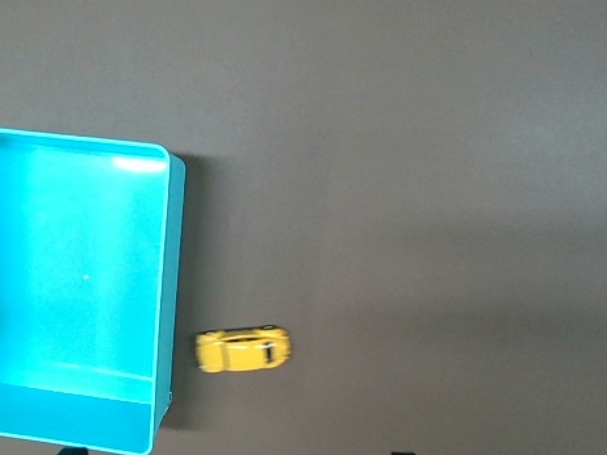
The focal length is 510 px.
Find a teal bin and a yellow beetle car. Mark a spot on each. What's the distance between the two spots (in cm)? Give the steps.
Teal bin: pixel (55, 229), depth ≈ 59.7 cm
Yellow beetle car: pixel (255, 347), depth ≈ 58.7 cm
Offset across the image ≈ 27.3 cm
Depth offset = 59.7 - 58.7 = 1.0 cm
Total distance = √(offset across the image² + depth offset²) = √(27.3² + 1.0²) = 27.3 cm
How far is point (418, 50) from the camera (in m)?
0.528
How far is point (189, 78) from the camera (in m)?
0.550
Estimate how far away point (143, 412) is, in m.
0.613
